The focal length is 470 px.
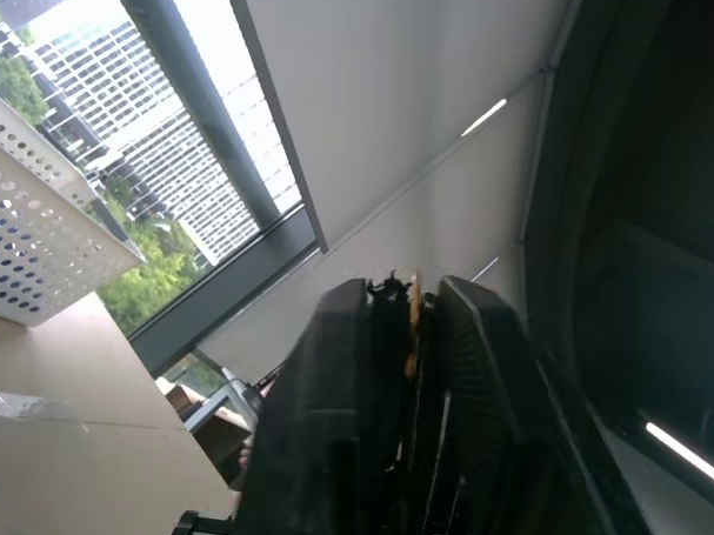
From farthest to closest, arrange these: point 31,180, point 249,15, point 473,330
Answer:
point 249,15
point 31,180
point 473,330

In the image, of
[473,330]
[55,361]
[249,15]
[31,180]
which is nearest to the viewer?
[473,330]

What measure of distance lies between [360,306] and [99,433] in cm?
47.5

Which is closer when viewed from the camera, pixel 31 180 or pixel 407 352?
pixel 407 352

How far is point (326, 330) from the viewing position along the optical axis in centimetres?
7.0

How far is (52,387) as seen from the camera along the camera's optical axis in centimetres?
43.8

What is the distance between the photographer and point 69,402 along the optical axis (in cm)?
44.5

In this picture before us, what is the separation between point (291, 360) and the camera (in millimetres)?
69

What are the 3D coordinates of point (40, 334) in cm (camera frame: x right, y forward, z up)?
(-33.7, 49.4, -7.2)

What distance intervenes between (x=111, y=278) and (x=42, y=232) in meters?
0.105

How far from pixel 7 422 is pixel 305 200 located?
952 millimetres

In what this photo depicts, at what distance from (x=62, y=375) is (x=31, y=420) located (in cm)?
10.6

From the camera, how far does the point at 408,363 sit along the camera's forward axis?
0.275 feet

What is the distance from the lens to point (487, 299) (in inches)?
3.02

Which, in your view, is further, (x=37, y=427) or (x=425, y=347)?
(x=37, y=427)

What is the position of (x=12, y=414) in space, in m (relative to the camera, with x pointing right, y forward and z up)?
(-0.265, 0.357, -0.113)

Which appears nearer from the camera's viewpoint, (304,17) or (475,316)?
(475,316)

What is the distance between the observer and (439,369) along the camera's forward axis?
8.3cm

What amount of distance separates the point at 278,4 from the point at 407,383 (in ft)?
3.044

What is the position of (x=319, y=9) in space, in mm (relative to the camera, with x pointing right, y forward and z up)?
(-71, 883, 492)

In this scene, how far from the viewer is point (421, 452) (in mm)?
81

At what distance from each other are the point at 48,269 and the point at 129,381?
0.232m

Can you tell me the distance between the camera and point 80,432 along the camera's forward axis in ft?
1.386
